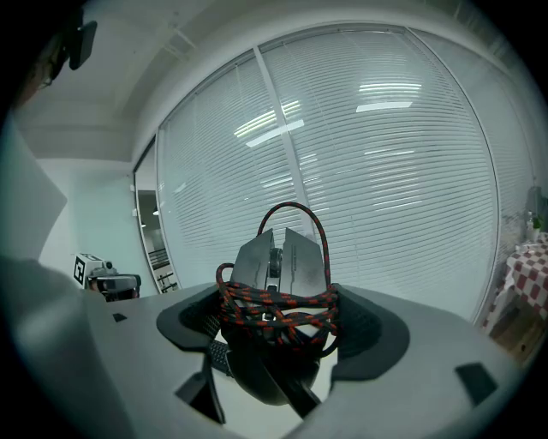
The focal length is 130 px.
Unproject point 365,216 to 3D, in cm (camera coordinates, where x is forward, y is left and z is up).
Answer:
(45.6, -36.0, 0.7)

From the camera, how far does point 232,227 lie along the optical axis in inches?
26.48

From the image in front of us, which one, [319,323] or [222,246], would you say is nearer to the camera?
[319,323]

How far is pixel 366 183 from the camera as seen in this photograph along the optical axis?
0.443 m

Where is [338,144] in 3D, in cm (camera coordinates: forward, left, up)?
(46.1, -26.3, 30.5)

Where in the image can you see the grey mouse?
(279, 256)

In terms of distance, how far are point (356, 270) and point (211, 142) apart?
3.400ft

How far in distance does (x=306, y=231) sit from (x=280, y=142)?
0.420m

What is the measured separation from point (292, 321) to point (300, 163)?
54.8 cm

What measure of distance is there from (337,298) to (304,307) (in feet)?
0.089

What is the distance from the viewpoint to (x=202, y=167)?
0.719 meters

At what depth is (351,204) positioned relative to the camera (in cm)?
47.0

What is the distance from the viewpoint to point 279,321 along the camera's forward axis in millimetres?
76

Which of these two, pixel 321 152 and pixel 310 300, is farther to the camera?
pixel 321 152

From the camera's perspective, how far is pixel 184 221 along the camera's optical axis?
0.820 meters

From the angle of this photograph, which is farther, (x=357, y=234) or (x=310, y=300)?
(x=357, y=234)

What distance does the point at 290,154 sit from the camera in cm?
52.9

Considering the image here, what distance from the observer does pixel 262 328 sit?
0.248ft
